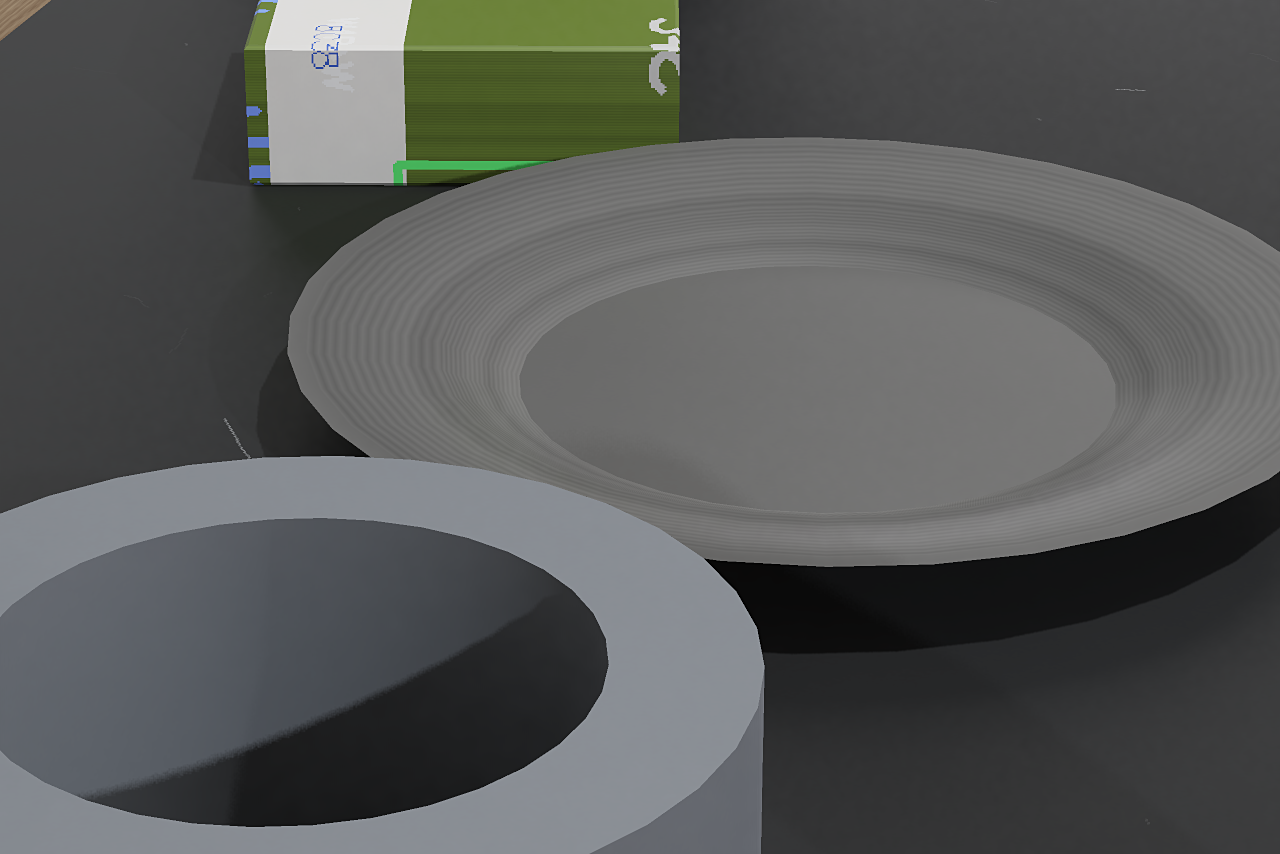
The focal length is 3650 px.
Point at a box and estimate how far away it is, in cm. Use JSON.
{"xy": [453, 87], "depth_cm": 69.8}
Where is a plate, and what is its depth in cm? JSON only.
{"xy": [814, 346], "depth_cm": 62.8}
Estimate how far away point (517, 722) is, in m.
0.47
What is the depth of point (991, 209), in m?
0.67
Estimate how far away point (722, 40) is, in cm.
78.6
